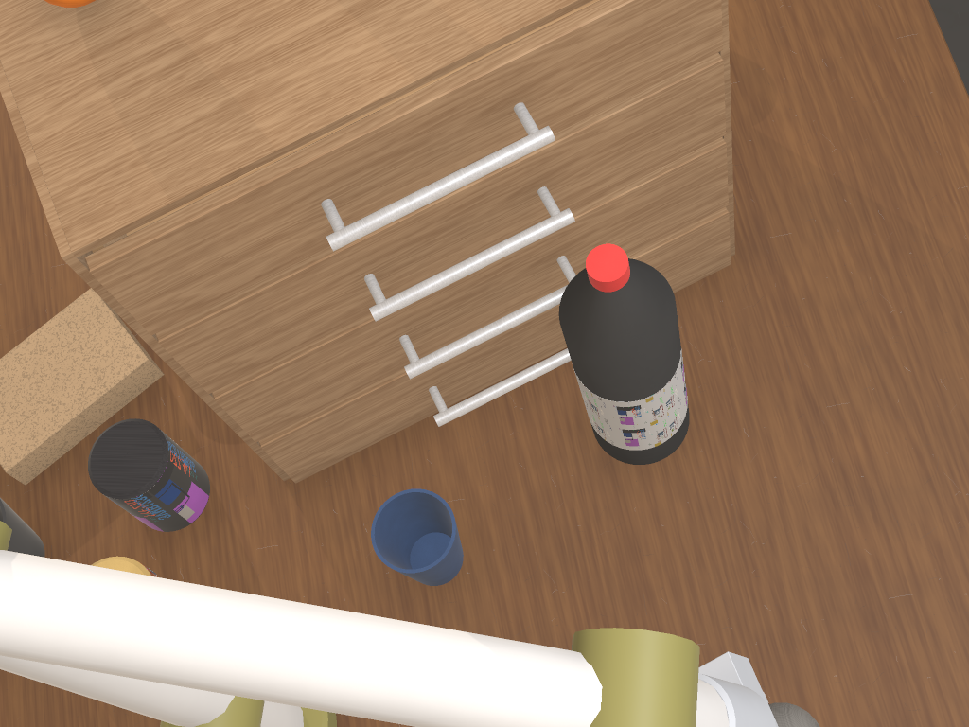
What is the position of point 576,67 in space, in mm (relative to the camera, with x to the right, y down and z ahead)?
(61, -196, 921)

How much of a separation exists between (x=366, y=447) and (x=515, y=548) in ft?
0.554

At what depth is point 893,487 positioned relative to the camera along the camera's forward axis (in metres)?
1.186

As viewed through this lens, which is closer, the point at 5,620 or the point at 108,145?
the point at 5,620

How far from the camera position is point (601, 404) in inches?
43.90

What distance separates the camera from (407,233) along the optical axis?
1.002 meters

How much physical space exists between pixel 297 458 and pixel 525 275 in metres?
0.273

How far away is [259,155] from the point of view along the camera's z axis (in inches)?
34.63

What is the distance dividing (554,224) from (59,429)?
563mm

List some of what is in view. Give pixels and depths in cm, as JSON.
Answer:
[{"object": "can", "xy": [149, 475], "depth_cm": 119.3}, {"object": "bottle", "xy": [626, 355], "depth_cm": 101.8}]

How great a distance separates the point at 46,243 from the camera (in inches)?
56.73

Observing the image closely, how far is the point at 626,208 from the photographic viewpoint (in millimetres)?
1111

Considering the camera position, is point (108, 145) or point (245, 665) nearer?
point (245, 665)

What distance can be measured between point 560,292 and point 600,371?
0.100m

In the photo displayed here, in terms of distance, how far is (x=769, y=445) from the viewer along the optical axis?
122.0 cm

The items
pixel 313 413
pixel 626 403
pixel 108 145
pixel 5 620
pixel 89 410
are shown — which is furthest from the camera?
pixel 89 410

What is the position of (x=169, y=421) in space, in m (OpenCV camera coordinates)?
(-0.303, 0.056, 1.334)

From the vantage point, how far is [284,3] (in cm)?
92.4
